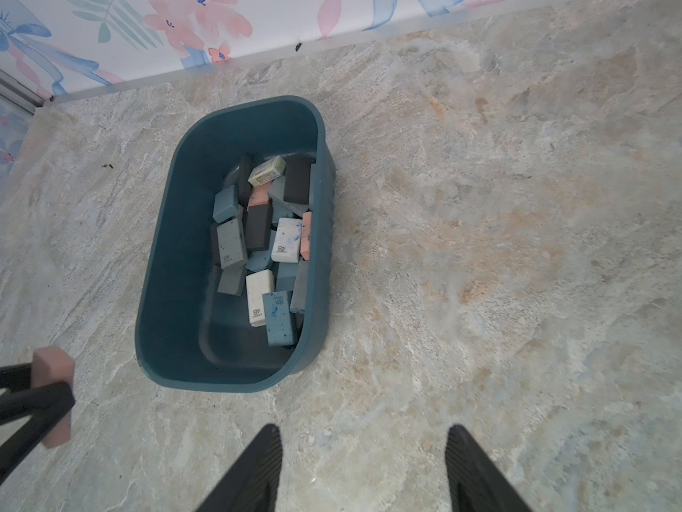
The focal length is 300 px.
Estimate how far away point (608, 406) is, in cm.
21.2
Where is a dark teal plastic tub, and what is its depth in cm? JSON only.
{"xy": [201, 349], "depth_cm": 30.1}
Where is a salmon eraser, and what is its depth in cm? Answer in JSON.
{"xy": [50, 360], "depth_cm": 15.6}
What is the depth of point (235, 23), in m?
0.41
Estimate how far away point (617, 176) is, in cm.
25.1
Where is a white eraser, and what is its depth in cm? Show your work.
Pixel: (287, 244)
Edge pixels: (284, 262), (289, 218)
Size in pixels = √((289 − 284)² + (262 − 218)²) = 44 px
Actual size ≈ 4.6 cm
Depth = focal length × actual size / size in pixels = 300 × 4.6 / 44 = 31.4 cm
